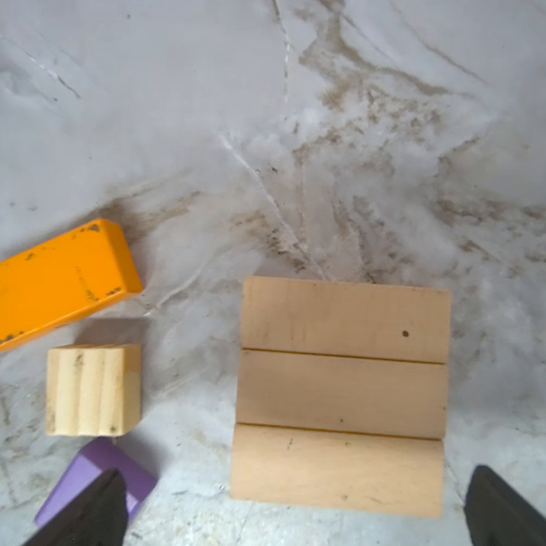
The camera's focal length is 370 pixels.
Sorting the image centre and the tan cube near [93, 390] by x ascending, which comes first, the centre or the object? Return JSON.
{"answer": "the object"}
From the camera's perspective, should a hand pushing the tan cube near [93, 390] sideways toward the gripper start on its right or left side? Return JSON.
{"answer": "left"}
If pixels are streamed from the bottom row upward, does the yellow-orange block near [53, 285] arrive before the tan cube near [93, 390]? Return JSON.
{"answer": "no"}
